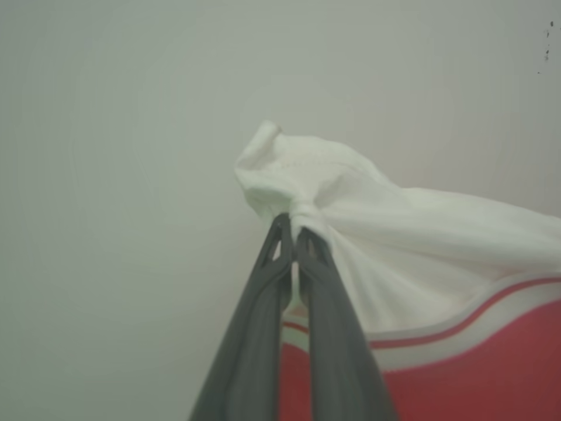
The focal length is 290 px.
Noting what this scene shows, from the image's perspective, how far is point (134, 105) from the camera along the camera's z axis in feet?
0.966

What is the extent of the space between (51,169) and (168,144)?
111mm

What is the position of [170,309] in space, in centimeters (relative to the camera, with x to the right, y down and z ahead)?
(-10.3, 9.3, 28.3)

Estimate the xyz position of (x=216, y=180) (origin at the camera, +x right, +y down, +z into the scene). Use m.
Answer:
(-0.065, -0.031, 0.299)

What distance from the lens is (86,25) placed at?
0.913 feet

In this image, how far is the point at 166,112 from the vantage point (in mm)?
297

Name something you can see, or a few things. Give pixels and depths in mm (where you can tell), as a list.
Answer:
- garment (459, 264)
- pale plain wall (80, 175): 285 mm

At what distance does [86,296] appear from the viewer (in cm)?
28.4

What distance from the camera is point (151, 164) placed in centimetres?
29.1

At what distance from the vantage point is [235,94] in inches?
11.89

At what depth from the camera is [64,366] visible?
0.298 meters

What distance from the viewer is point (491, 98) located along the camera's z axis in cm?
30.1

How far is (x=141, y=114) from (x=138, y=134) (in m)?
0.021

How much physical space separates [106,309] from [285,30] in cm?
32.9

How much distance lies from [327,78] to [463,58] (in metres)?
0.157
